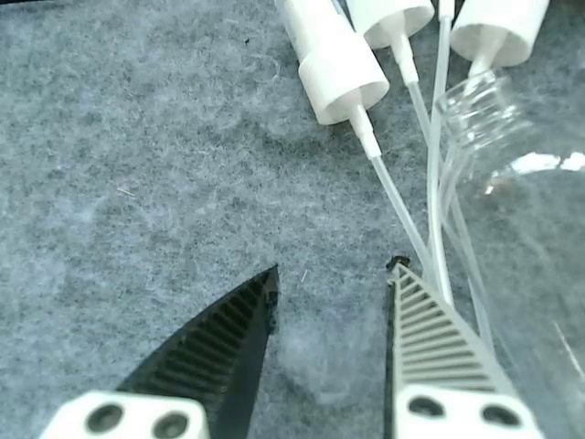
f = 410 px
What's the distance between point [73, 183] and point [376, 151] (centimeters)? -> 10.3 centimeters or so.
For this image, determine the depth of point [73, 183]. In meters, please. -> That's 0.143 meters.
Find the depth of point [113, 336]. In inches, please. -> Estimated at 5.5 inches.
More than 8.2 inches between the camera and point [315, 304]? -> no
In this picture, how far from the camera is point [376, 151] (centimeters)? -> I'd estimate 12.0 centimeters.
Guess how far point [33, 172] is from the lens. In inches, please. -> 5.7 inches from the camera.
